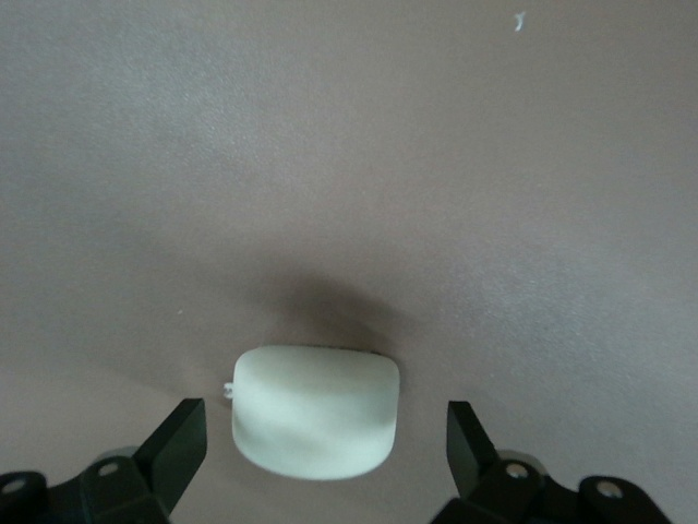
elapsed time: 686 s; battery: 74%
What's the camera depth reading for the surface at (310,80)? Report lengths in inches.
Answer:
6.1 inches
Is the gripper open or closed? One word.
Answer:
Open
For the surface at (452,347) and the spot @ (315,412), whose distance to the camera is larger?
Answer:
the surface at (452,347)
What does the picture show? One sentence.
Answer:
A pale, rounded object sits on a plain greyish surface near two black gripper fingers.
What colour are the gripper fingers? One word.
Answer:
Black
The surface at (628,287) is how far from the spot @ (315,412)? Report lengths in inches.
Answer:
5.3 inches
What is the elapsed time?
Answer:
686 s
